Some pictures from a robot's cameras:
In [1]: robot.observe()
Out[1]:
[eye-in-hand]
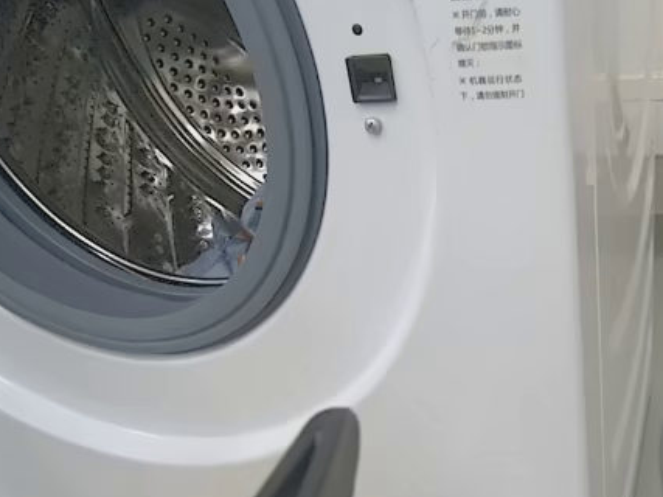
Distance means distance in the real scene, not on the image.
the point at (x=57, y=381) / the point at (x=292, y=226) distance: 24.2 cm
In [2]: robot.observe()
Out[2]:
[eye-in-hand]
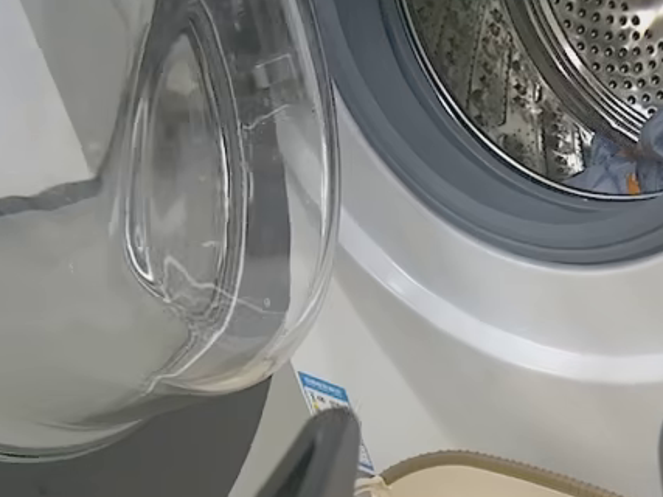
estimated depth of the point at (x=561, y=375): 48.1 cm
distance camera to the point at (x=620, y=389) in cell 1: 50.1 cm
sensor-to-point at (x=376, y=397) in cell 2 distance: 64.6 cm
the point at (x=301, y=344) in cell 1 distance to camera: 45.8 cm
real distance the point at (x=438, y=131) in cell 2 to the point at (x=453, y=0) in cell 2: 19.9 cm
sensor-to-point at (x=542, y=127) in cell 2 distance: 67.0 cm
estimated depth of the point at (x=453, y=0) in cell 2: 67.8 cm
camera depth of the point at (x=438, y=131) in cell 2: 53.6 cm
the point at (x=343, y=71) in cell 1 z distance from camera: 37.1 cm
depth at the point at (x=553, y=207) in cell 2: 49.0 cm
